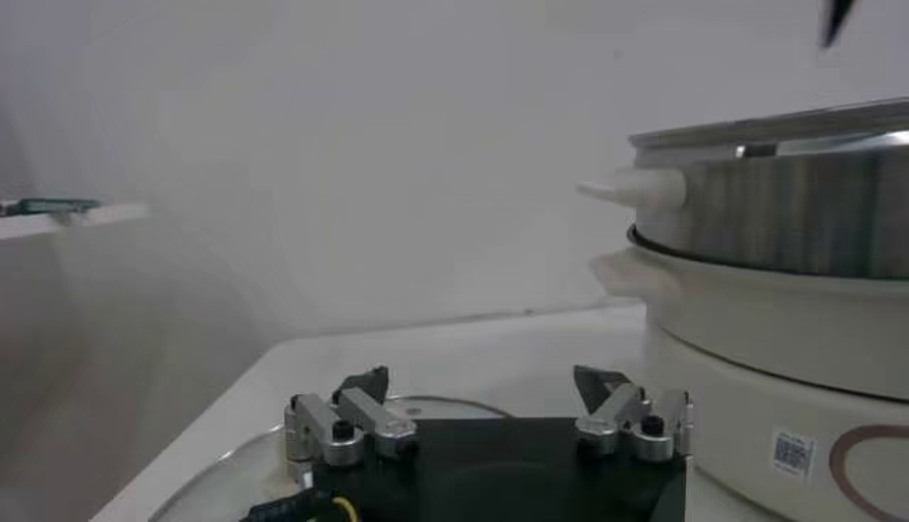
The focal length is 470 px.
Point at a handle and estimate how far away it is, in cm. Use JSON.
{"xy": [629, 274], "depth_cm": 30.5}
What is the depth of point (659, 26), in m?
0.562
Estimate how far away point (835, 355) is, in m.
0.219
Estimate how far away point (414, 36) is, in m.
0.569
